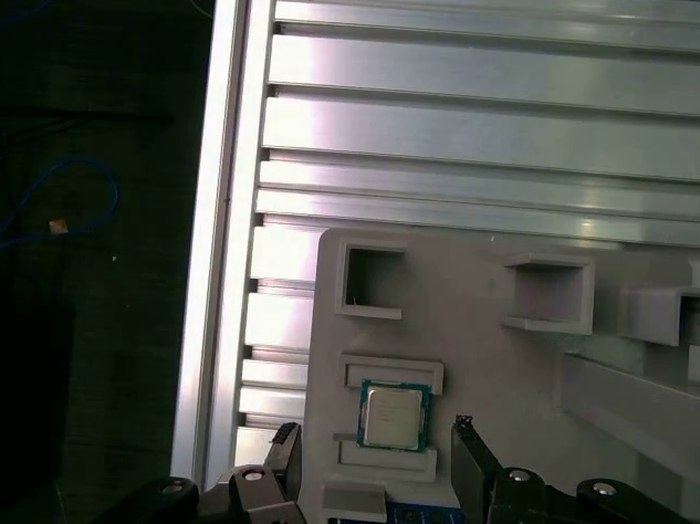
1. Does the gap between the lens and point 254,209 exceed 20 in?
no
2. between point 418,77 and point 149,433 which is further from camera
point 149,433
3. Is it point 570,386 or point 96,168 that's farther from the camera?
point 96,168
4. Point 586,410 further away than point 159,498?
yes
